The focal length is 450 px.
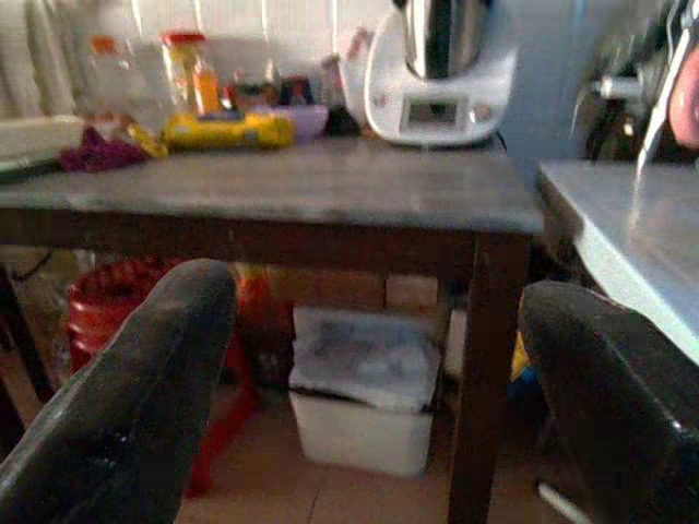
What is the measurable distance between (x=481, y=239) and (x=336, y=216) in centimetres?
16.9

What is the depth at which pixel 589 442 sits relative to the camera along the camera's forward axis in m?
0.076

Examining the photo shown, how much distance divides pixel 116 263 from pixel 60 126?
30.6 cm

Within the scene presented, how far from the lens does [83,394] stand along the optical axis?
0.060 metres

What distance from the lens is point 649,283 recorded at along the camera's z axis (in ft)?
1.077

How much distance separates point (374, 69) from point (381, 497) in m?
0.900

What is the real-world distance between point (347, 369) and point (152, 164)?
55.5 cm

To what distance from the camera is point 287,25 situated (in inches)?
45.61

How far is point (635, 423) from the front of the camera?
0.213ft

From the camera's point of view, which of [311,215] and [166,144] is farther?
[166,144]

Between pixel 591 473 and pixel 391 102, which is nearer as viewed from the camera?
pixel 591 473

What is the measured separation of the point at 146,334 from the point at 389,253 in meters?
0.488

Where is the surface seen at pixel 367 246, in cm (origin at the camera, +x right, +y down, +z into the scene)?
(1.8, -1.5, 55.1)

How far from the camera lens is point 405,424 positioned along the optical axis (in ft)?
2.979

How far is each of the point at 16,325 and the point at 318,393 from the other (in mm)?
838

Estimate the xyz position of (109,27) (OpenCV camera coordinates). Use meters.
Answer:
(-0.681, -0.644, 1.255)

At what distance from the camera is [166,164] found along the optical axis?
2.600ft

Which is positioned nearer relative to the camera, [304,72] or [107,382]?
[107,382]

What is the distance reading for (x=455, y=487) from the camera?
697 mm

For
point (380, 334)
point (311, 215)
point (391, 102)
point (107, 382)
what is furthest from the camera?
point (380, 334)

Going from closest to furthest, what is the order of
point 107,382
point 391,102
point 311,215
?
point 107,382
point 311,215
point 391,102

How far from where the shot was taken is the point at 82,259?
1.292 metres

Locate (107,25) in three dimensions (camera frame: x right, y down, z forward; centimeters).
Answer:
(-68.6, -65.0, 125.4)
